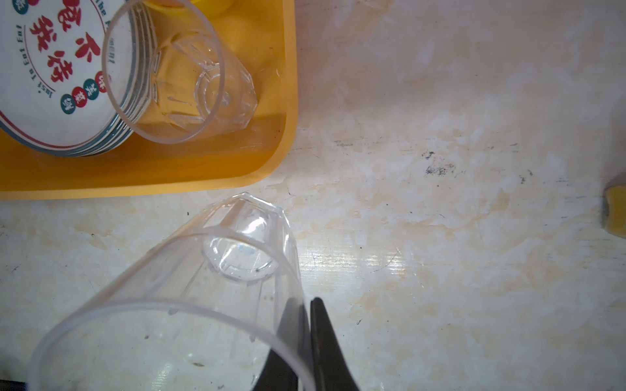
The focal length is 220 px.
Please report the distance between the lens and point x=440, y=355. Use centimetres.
24.3 cm
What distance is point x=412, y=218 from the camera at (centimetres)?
22.3 cm
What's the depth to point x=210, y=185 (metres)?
0.168 m
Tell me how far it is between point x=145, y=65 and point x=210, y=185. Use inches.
4.8 in
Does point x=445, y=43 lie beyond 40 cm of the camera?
no
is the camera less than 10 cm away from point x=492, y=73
no
